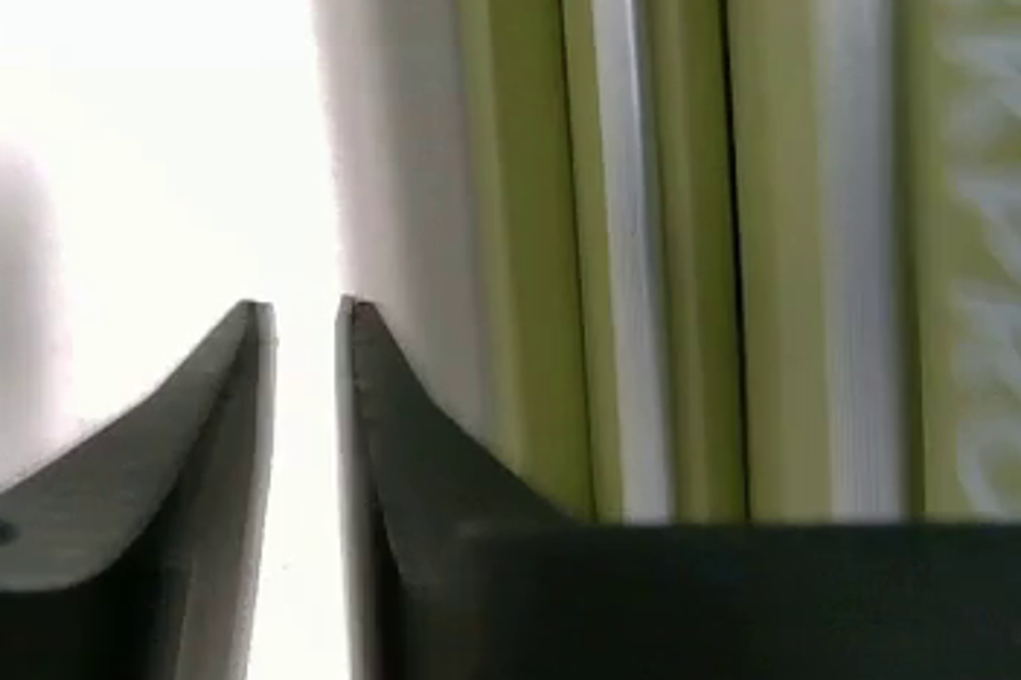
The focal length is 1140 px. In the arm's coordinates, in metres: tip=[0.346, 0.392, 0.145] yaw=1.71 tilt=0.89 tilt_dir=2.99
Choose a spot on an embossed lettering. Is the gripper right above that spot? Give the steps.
Embossed lettering: at (1007, 45)
Where the gripper would land: (146, 245)
Offset right in the picture: about 0.077 m
Offset up in the picture: about 0.038 m
Picture right, in the arm's axes = (cos(yaw), sin(yaw)) = (cos(1.71), sin(1.71)) = (-0.139, 0.990)
Picture up, in the arm's axes = (-sin(yaw), cos(yaw)) = (-0.990, -0.139)
Move = offset right * picture right + offset up * picture up = 0.077 * (-0.139, 0.990) + 0.038 * (-0.990, -0.139) = (-0.048, 0.071) m
New position = tip + move = (0.346, 0.392) + (-0.048, 0.071) = (0.298, 0.463) m
Length of the move = sqrt((-0.048)^2 + 0.071^2) = 0.086 m
Lined up (within 0.02 m)? 0.086 >= 0.02, so no
